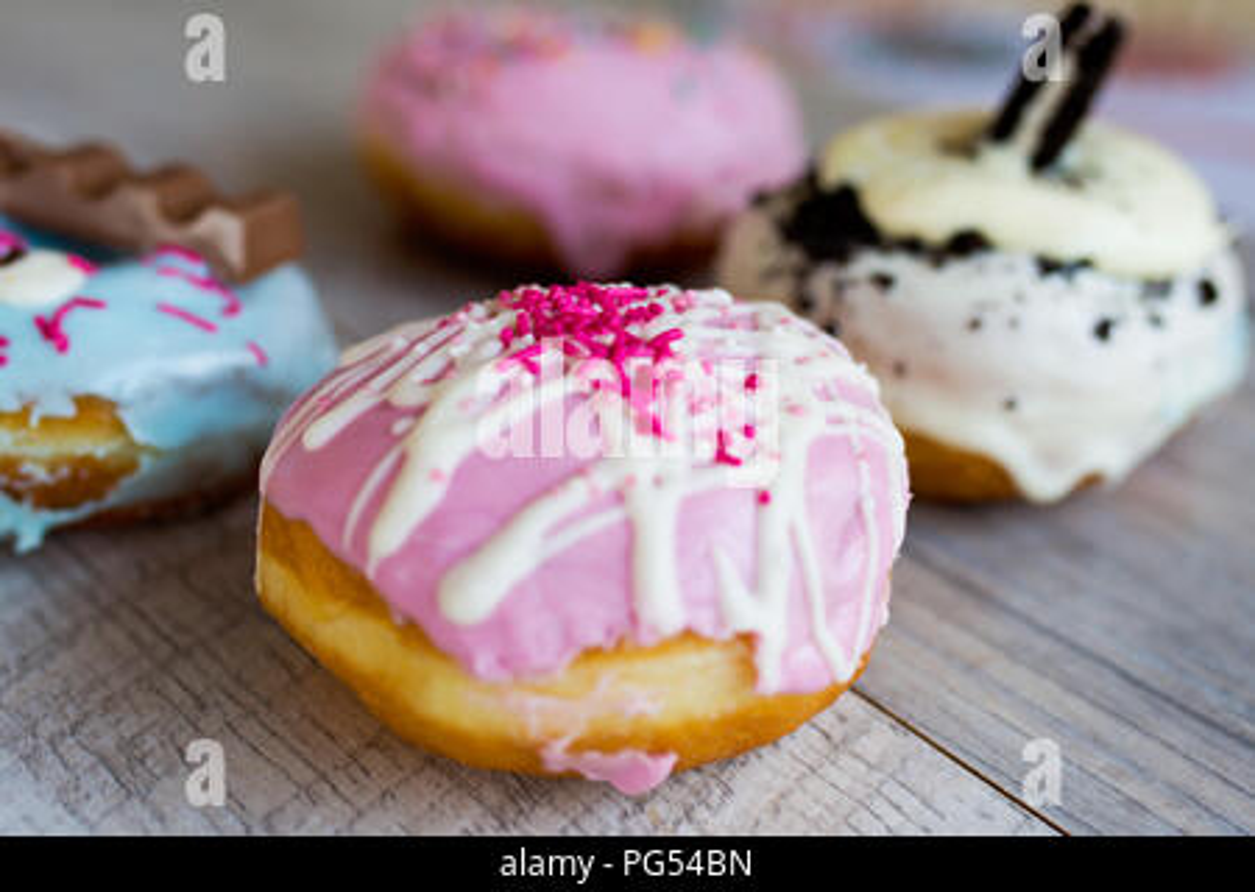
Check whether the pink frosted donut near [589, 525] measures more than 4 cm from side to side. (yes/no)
yes
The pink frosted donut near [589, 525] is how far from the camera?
about 23.3 cm
